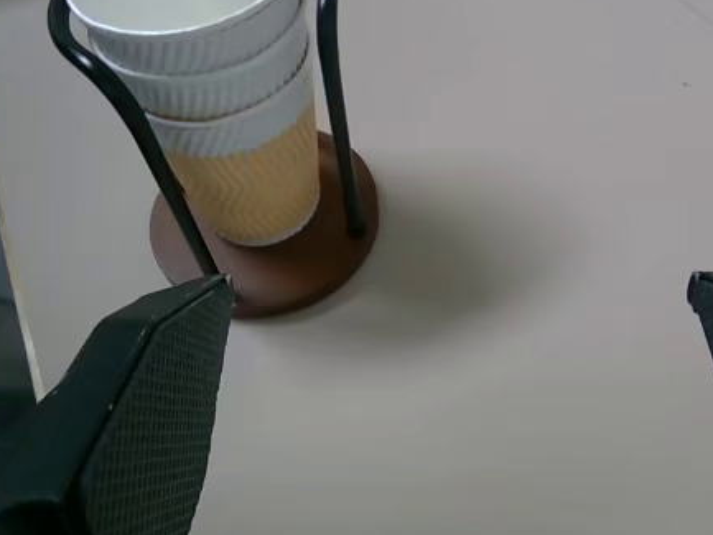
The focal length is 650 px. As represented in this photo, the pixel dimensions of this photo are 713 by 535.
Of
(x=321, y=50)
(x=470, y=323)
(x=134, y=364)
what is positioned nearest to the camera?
(x=134, y=364)

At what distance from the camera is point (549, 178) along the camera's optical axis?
0.309 meters

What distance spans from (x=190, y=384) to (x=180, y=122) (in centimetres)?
14.5

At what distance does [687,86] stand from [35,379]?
349 mm

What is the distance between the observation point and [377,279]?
11.33 inches

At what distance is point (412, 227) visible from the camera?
0.300m

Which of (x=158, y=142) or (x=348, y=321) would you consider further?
(x=348, y=321)

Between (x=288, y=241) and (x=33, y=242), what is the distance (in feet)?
0.405

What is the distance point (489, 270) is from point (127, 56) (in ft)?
0.558

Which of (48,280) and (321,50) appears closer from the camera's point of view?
(321,50)

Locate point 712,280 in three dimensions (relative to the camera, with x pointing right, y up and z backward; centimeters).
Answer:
(5.4, -0.2, -9.5)

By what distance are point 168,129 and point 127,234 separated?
112 millimetres

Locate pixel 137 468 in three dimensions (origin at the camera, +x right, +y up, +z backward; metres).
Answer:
(-0.022, -0.020, -0.068)

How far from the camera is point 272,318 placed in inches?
11.09

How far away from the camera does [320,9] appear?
7.86 inches

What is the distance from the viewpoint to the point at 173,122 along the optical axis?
0.690 feet

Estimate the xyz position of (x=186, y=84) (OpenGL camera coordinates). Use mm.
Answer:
(-51, 56, -197)

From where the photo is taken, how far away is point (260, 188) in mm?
249

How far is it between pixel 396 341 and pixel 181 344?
19.5 cm

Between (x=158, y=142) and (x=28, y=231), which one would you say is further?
(x=28, y=231)

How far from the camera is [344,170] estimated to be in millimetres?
253

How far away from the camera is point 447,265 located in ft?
0.945

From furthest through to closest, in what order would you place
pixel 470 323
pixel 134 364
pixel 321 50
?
pixel 470 323, pixel 321 50, pixel 134 364
